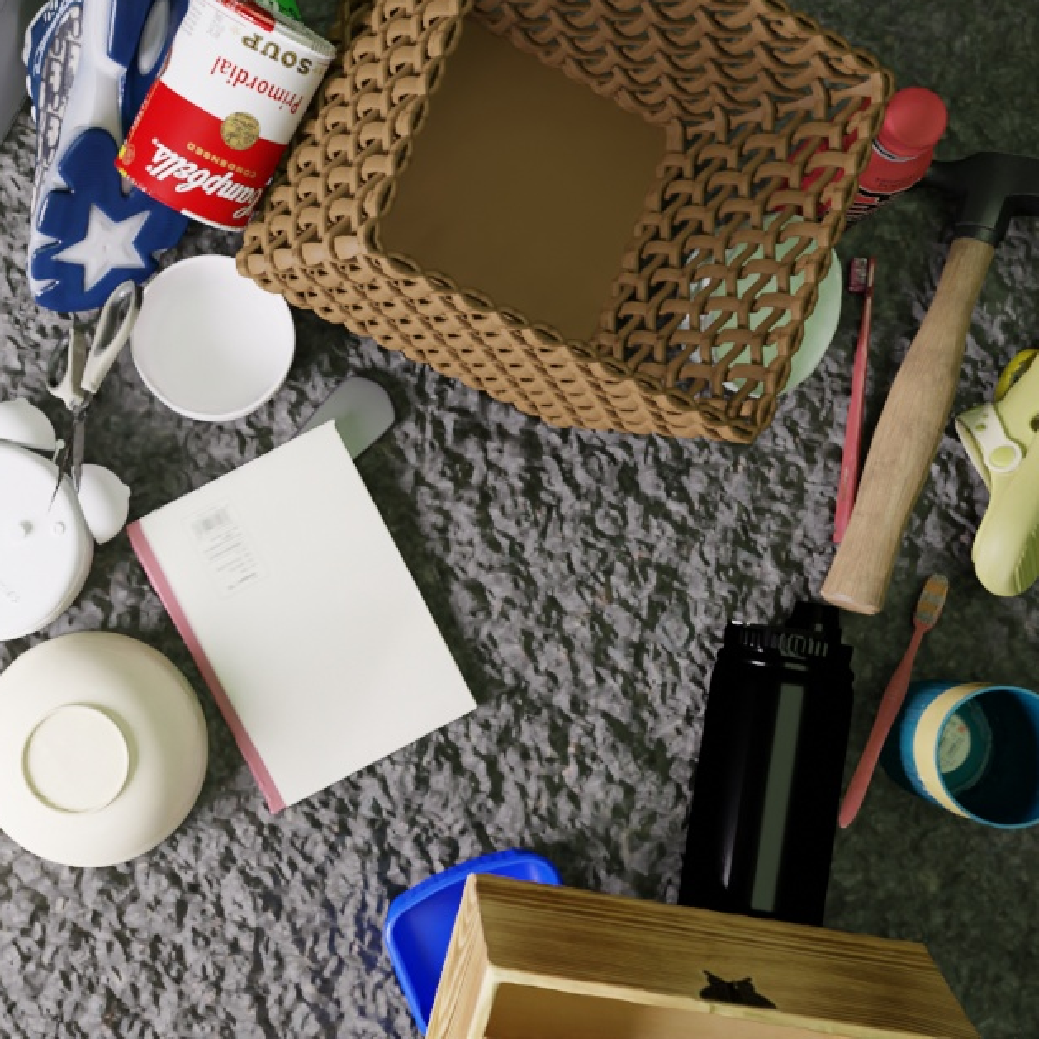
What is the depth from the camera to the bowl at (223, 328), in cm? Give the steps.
Opposite edges: (212, 254), (212, 422)
Actual size parallel to the image plane ≈ 10.8 cm
Apparent size = 422 − 254 = 168 px
Focal length ≈ 1520 px
Depth = focal length × actual size ÷ apparent size = 1520 × 10.8 ÷ 168 = 97.7 cm
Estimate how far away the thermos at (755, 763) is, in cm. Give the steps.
Opposite edges: (798, 601), (751, 916)
Actual size parallel to the image plane ≈ 19.7 cm
Apparent size = √((798 − 751)² + (916 − 601)²) = 318 px
Depth = focal length × actual size ÷ apparent size = 1520 × 19.7 ÷ 318 = 94.2 cm
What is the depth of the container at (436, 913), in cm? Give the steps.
Opposite edges: (552, 862), (409, 1013)
Actual size parallel to the image plane ≈ 12.9 cm
Apparent size = √((552 − 409)² + (1013 − 862)²) = 208 px
Depth = focal length × actual size ÷ apparent size = 1520 × 12.9 ÷ 208 = 94.3 cm
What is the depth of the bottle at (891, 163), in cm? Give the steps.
Opposite edges: (918, 86), (864, 216)
Actual size parallel to the image plane ≈ 8.5 cm
Apparent size = √((918 − 864)² + (216 − 86)²) = 141 px
Depth = focal length × actual size ÷ apparent size = 1520 × 8.5 ÷ 141 = 91.6 cm
